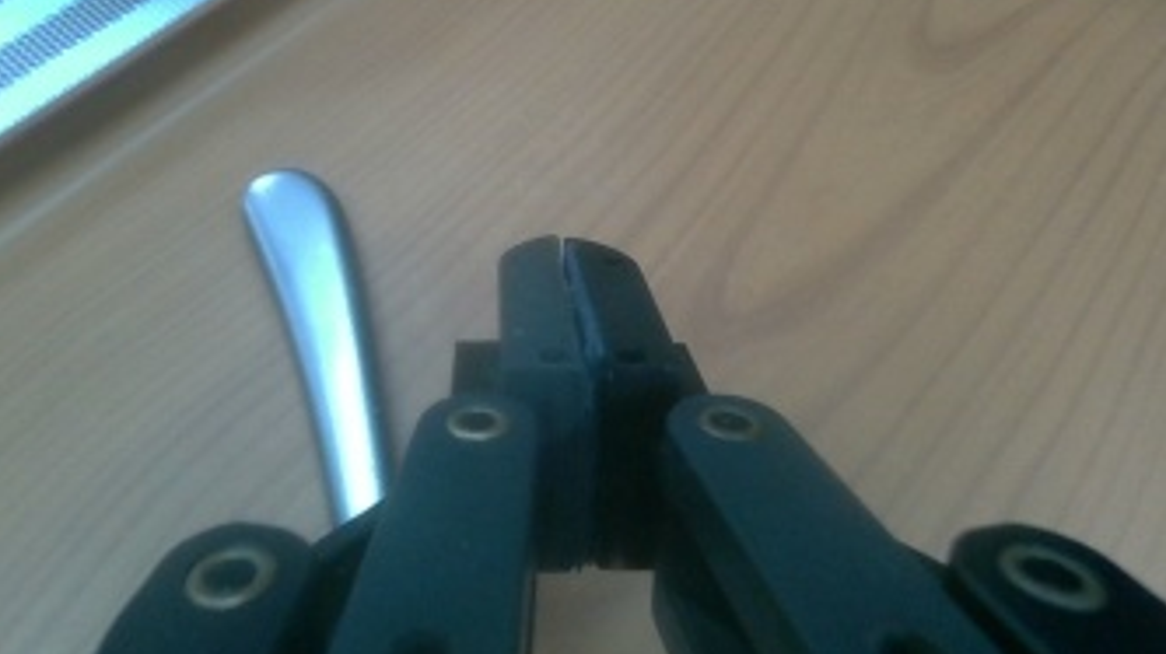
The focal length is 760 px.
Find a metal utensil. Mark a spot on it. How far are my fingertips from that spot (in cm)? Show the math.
Where the fingertips would meet: at (551, 306), depth ≈ 11.4 cm
Metal utensil: at (292, 211), depth ≈ 15.1 cm
Ahead = object depth - fingertip depth = 15.1 - 11.4 = 3.7 cm
Right of the fingertips ≈ -4.8 cm
Down from the fingertips ≈ -1.6 cm
Straight-line distance = √(ahead² + right² + down²) = √(3.7² + (-4.8)² + (-1.6)²) = 6.3 cm
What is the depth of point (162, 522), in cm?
12.5
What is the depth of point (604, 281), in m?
0.09
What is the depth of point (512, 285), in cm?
9.2
